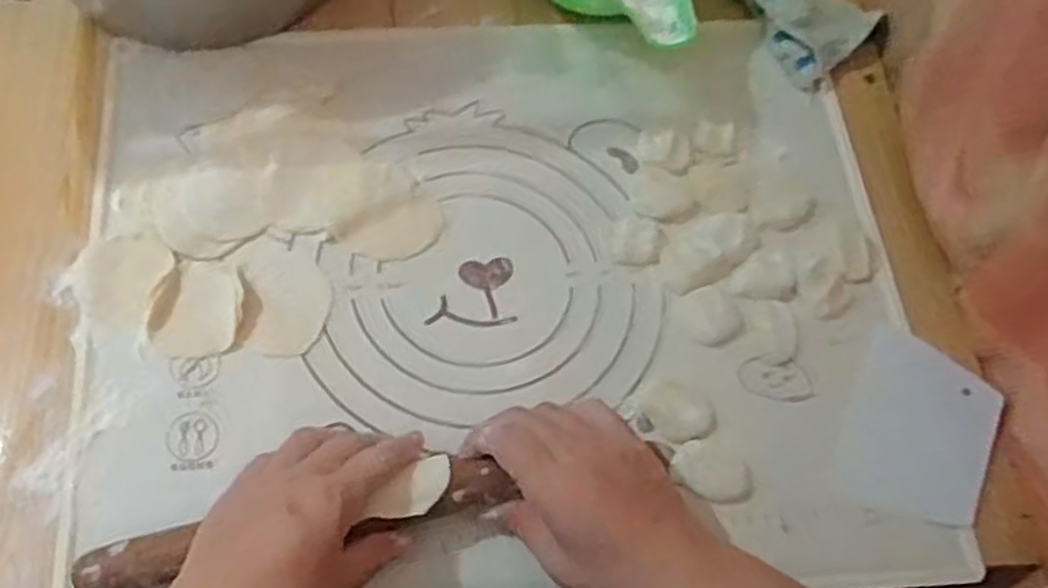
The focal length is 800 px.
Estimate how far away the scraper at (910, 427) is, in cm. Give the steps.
Edges: (934, 347), (892, 515)
Actual size ≈ 10.1 cm
Size in pixels = √((934 − 892)² + (515 − 347)²) = 173 px
Distance = focal length × actual size / size in pixels = 800 × 10.1 / 173 = 46.7 cm
